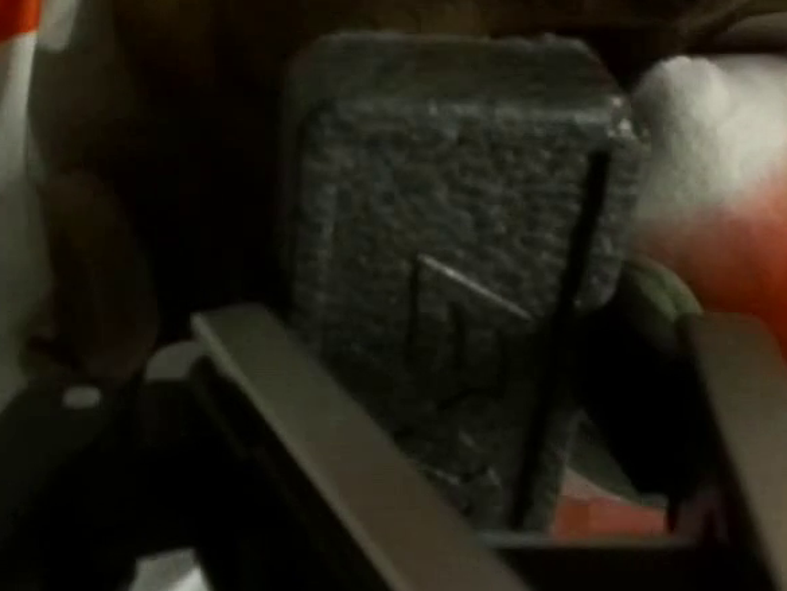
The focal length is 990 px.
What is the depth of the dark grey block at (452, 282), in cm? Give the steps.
Actual span ≈ 4.8 cm
Opposite edges: (286, 279), (617, 286)
Span in the image = √((617 − 286)² + (286 − 279)²) = 331 px
Distance = focal length × actual span ÷ span in the image = 990 × 4.8 ÷ 331 = 14.4 cm
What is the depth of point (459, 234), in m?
0.14
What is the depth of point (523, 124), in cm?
13.2
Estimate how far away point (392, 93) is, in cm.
13.3
